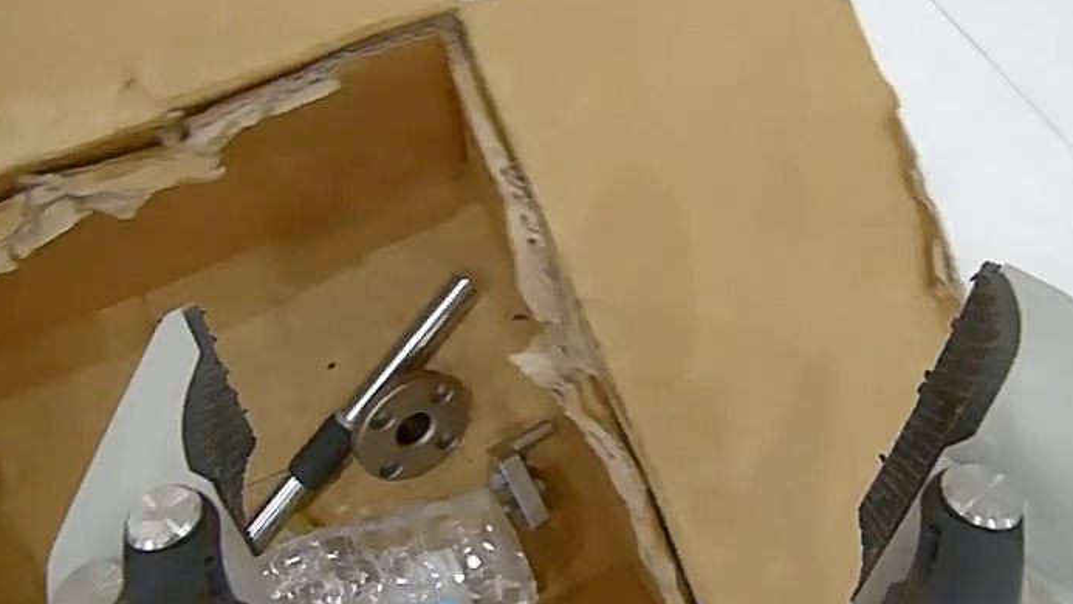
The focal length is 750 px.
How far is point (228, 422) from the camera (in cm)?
11.3
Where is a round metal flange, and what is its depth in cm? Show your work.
Location: (414, 422)
Endpoints: (368, 470), (457, 381)
Size in pixels = sqrt((457 - 368)^2 + (470 - 381)^2) = 126 px
Physical size: about 5.7 cm
Depth = focal length * physical size / size in pixels = 750 * 5.7 / 126 = 33.9 cm
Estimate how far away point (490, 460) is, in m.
0.364
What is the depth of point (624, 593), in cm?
33.6
